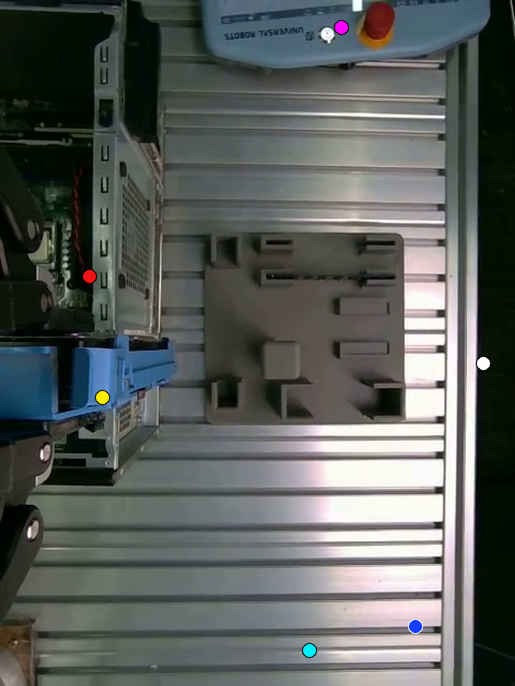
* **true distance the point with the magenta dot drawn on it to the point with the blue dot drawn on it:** 0.648 m
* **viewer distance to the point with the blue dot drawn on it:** 0.474 m
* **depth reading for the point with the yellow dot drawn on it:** 0.131 m
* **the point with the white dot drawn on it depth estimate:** 1.283 m
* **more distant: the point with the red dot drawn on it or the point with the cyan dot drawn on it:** the point with the cyan dot drawn on it
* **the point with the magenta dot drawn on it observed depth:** 0.425 m
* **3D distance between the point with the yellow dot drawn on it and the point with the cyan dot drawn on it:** 0.485 m
